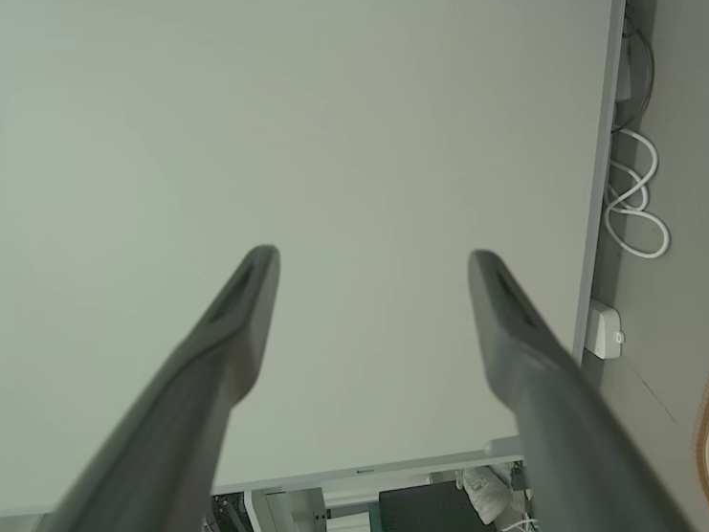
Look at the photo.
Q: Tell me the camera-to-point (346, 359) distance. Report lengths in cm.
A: About 82.8 cm.
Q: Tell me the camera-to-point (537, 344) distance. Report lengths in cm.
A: About 7.6 cm.
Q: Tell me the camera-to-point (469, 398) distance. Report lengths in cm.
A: About 89.6 cm.
